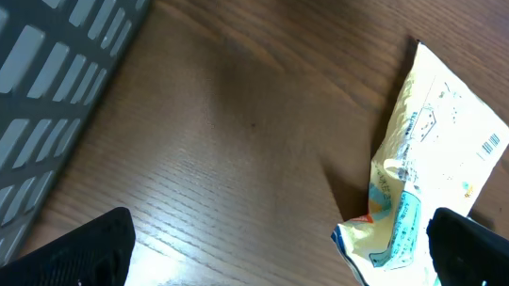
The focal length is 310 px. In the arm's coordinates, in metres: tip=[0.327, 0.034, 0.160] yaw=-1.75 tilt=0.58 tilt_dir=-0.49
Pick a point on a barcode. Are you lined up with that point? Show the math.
Barcode: at (490, 144)
Where the gripper would land: (237, 174)
Error right in the image ≈ 0.214 m
Error up in the image ≈ 0.029 m
Image right, in the arm's axes = (cos(yaw), sin(yaw)) = (cos(-1.75), sin(-1.75)) = (-0.178, -0.984)
Image up, in the arm's axes = (-sin(yaw), cos(yaw)) = (0.984, -0.178)
Move = error right · image right + error up · image up = 0.214 · (-0.178, -0.984) + 0.029 · (0.984, -0.178) = (-0.010, -0.216) m
Target = tip + move = (0.327, 0.034) + (-0.010, -0.216) = (0.317, -0.182) m
Distance to move = √((-0.010)² + (-0.216)²) = 0.216 m
Lined up (within 0.02 m)? 0.216 ≥ 0.02, so no
